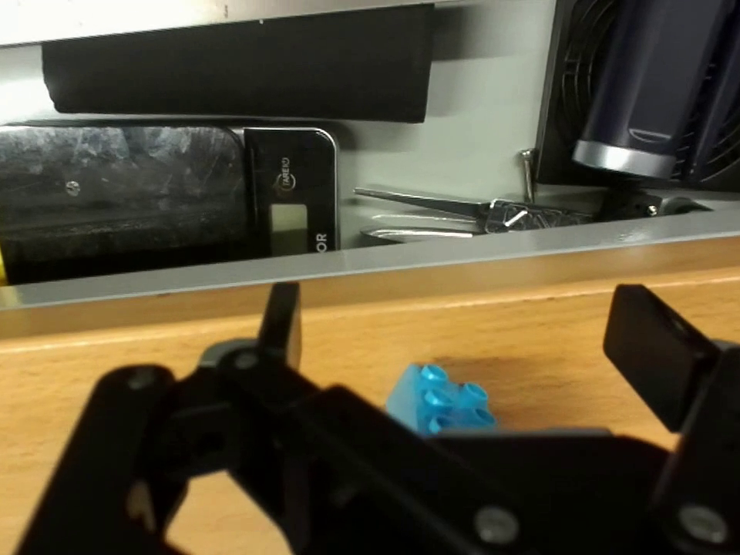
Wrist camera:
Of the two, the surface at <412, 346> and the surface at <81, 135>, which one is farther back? surface at <81, 135>
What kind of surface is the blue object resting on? It is resting on a light brown wooden surface.
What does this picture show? A black gripper is over a wooden surface with a blue studded toy brick on it, beside a grey drawer or tray holding a digital scale, metal tools and other dark items.
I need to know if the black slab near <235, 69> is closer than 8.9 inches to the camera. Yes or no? No.
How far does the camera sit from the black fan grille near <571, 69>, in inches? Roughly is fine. 12
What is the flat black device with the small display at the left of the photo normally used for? Weighing things
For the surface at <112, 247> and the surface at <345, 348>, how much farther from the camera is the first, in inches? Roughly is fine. 5
